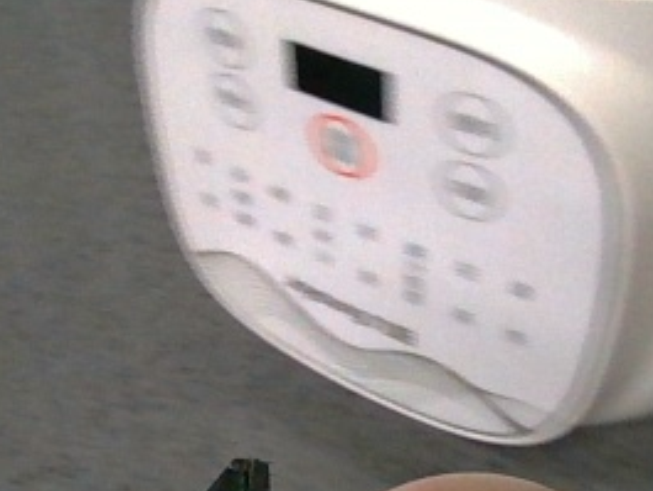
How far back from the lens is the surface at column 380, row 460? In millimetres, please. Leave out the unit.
315
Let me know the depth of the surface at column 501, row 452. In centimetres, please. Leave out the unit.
31.5
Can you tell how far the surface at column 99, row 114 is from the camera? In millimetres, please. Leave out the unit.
475
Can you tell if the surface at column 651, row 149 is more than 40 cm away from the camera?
No.
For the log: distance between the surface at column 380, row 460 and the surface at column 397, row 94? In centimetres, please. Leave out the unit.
13.5
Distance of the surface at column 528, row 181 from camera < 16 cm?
No.
